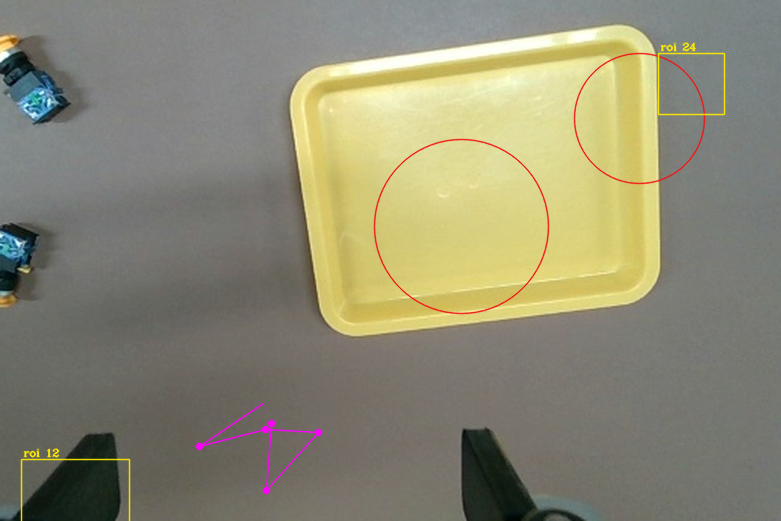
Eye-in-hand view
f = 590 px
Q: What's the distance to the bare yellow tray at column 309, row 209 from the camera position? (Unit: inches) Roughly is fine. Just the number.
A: 22
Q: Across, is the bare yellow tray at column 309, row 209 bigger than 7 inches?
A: yes
